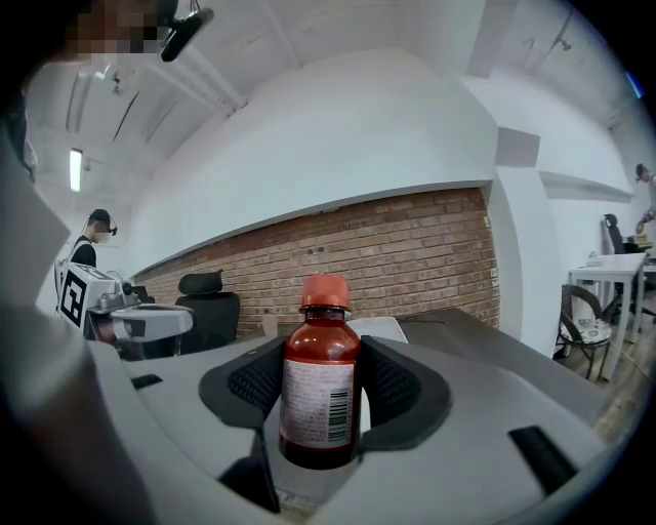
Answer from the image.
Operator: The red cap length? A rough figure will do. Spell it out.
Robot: Three centimetres
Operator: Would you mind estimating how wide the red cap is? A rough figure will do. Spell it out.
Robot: Two centimetres
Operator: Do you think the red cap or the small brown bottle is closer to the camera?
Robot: The small brown bottle
